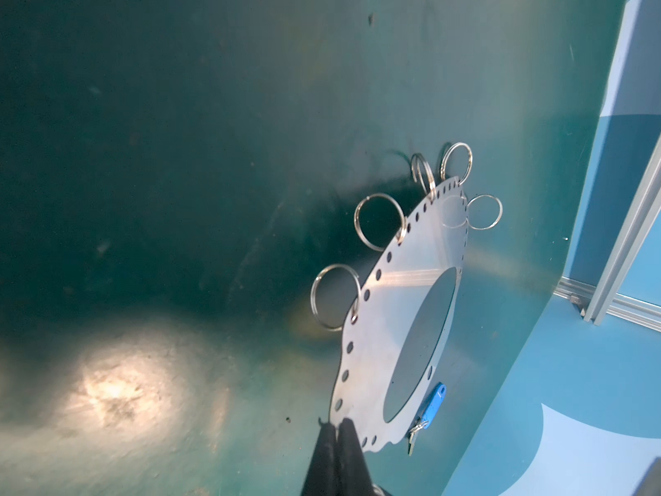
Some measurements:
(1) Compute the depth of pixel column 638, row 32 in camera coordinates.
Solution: 31.1 cm.
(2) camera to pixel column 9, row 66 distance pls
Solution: 5.8 cm.
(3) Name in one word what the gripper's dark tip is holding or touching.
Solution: Plate
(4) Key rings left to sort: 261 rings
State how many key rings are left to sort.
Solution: 261 rings
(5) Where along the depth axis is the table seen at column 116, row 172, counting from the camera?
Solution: 7.1 cm.
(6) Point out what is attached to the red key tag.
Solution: The tag is blue; a key is attached.
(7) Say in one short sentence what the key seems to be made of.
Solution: The key seems to be made of metal.
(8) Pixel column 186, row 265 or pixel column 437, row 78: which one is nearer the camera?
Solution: Pixel column 186, row 265.
